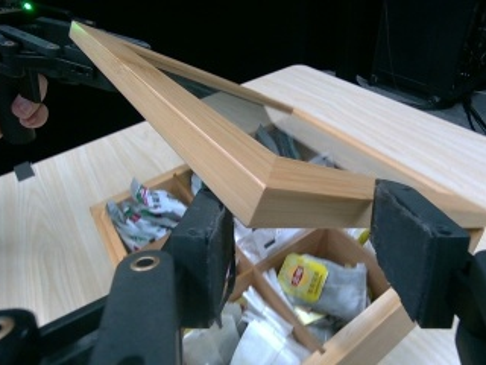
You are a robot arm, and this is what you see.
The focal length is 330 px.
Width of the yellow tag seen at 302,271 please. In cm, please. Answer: ~3.1 cm
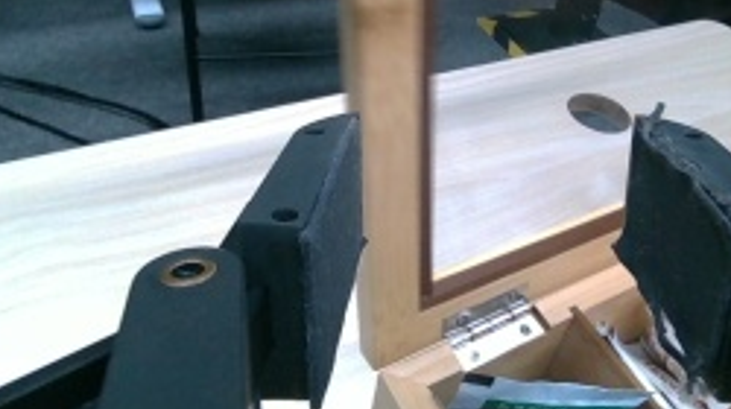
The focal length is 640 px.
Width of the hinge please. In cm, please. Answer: ~1.9 cm
